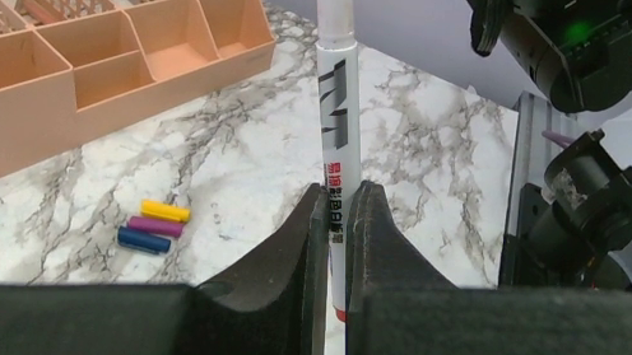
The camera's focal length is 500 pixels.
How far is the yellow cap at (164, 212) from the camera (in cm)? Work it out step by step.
True size ≈ 4.0 cm
Edges: (142, 207), (189, 218)
Size in pixels = √((189 − 142)² + (218 − 207)²) = 48 px
Depth = focal length × true size ÷ size in pixels = 500 × 4.0 ÷ 48 = 41.7 cm
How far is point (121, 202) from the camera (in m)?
0.424
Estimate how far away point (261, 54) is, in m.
0.591
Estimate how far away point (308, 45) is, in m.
0.692
